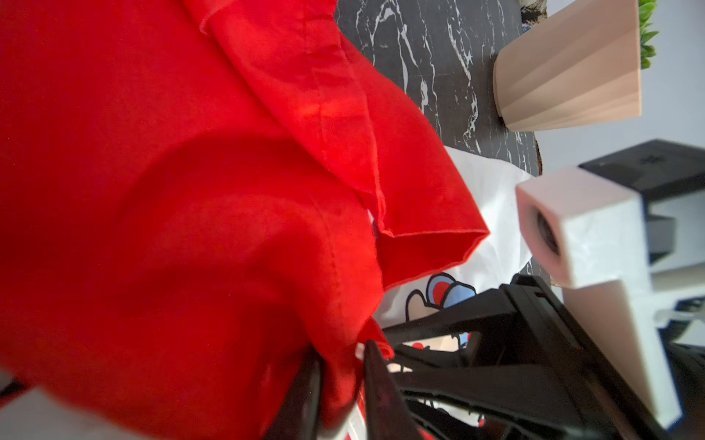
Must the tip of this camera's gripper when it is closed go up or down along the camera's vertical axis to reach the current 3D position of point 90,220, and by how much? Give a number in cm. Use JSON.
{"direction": "up", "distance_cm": 4.9}

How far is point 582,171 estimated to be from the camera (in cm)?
8.4

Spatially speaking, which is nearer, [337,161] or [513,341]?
[337,161]

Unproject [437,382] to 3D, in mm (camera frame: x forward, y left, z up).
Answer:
(112, -41, -71)

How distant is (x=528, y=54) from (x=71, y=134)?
0.389 metres

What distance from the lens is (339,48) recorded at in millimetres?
103

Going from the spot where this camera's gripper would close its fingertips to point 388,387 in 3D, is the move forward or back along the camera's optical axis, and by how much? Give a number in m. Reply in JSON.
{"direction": "back", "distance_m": 0.025}

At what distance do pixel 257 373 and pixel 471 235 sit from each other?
0.104 metres

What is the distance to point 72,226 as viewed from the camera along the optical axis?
0.235 ft

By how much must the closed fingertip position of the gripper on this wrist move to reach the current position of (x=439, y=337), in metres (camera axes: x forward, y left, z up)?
(0.053, -0.056, -0.019)

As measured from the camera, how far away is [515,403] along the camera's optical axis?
0.096m

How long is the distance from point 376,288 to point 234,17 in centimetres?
10.6

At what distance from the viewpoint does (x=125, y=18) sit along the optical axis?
0.256ft

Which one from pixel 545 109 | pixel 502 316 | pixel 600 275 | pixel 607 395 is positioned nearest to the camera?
pixel 600 275

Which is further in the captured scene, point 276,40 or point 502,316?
point 502,316

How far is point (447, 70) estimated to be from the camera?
0.241 meters

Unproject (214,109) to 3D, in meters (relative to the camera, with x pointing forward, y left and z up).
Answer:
(0.089, 0.048, 0.036)

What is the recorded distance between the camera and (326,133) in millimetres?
94

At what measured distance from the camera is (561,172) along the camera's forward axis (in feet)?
0.289

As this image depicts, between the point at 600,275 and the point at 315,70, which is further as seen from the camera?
the point at 315,70

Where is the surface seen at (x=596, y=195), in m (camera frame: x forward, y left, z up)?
(0.071, -0.072, 0.005)

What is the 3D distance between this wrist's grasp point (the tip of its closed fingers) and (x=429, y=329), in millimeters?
64

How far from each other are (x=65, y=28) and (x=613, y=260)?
166mm

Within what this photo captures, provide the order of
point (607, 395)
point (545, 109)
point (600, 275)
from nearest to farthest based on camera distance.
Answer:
point (600, 275) → point (607, 395) → point (545, 109)

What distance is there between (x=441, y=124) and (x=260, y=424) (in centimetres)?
24.0

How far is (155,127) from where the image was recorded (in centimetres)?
8.1

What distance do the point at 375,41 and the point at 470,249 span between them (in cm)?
14.8
